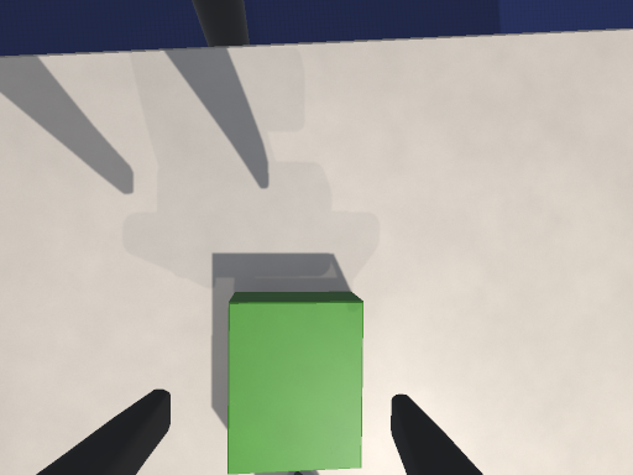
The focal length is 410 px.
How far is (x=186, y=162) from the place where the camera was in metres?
0.25

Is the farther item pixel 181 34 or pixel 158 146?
pixel 181 34

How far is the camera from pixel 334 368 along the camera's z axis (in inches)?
8.76

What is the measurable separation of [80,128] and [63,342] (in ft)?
0.41

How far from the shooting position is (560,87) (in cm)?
27.2

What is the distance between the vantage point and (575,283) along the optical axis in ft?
0.90

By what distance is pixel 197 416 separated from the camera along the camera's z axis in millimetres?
252

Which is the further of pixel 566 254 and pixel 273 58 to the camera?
pixel 566 254

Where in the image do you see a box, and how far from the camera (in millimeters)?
[294,381], 220 millimeters

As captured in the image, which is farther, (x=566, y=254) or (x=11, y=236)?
(x=566, y=254)

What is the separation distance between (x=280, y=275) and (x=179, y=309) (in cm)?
6.4

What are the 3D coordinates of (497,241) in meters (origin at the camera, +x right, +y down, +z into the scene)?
(0.118, 0.003, 0.269)

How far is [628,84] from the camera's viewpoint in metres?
0.28

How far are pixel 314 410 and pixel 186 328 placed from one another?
91 millimetres

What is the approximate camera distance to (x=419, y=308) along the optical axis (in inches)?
10.43

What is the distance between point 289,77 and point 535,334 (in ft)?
0.75

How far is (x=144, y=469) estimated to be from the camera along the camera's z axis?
0.25 meters

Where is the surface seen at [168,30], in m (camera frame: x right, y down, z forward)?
(-0.333, -0.467, 0.933)
